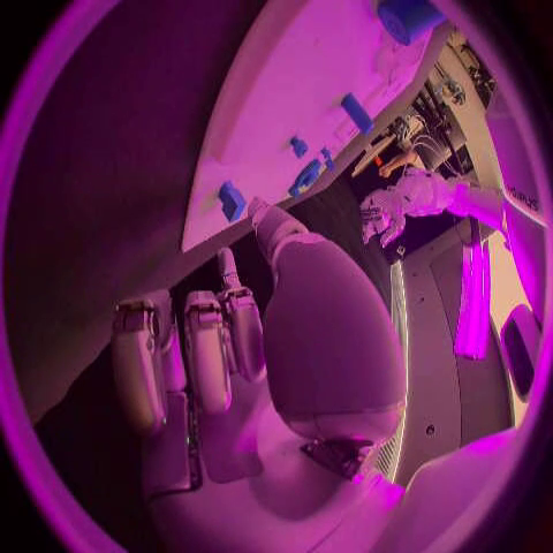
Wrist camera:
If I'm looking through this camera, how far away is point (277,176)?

20.6 cm.

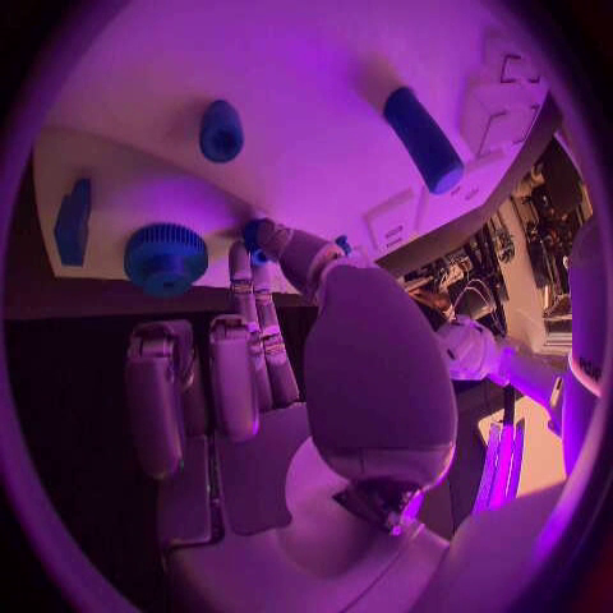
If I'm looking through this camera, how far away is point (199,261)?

11.1 cm.

